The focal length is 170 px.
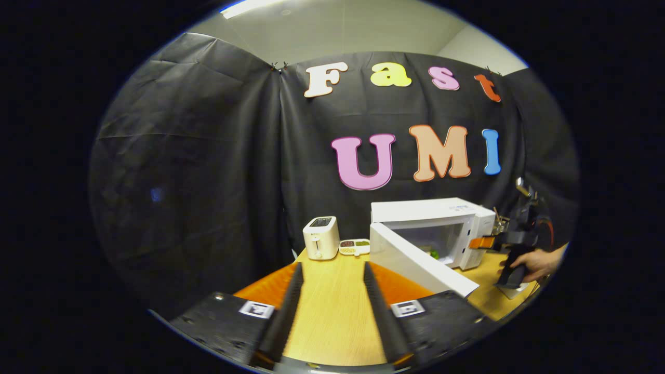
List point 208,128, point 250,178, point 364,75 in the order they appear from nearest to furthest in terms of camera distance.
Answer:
point 208,128 → point 250,178 → point 364,75

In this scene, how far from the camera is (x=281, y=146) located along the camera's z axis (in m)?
0.837

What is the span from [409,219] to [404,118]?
596 mm

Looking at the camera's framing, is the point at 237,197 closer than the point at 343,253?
Yes

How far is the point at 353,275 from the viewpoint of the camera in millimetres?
498

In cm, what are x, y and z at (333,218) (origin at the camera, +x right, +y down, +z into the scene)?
(0.4, 14.5, 72.8)

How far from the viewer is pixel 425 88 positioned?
2.105 ft

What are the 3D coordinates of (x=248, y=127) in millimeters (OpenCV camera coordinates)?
(-371, -316, 622)

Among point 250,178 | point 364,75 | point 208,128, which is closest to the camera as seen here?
point 208,128

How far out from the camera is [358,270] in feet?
1.738

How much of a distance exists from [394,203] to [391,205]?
30mm

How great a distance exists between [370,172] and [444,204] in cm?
39.3

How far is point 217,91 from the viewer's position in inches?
17.54

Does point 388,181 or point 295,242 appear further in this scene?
point 295,242

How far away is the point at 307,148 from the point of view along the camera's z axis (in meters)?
0.830

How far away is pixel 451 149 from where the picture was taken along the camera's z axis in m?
0.641

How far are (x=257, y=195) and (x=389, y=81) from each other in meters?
0.961

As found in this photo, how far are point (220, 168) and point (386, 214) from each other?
59.2cm

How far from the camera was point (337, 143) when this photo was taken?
0.791 metres

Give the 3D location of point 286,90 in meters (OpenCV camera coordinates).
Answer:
(-0.281, -0.690, 0.823)

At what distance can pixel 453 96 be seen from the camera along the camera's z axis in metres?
0.601

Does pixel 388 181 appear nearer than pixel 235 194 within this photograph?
No

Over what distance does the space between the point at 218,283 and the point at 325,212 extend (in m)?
0.635
